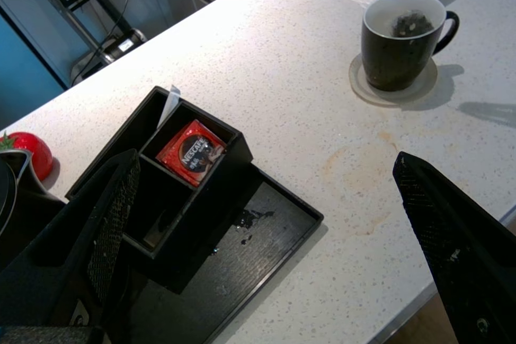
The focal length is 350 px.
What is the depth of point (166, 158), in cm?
40.0
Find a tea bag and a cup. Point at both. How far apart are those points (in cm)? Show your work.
Tea bag: at (410, 22), depth ≈ 40.2 cm
Cup: at (395, 59), depth ≈ 40.3 cm
Difference across the image ≈ 4.6 cm
Depth difference = 40.3 - 40.2 = 0.1 cm
Straight-line distance = sqrt(difference across the image^2 + depth difference^2) = sqrt(4.6^2 + 0.1^2) = 4.6 cm
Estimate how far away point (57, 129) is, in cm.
55.5
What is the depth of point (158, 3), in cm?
165.3
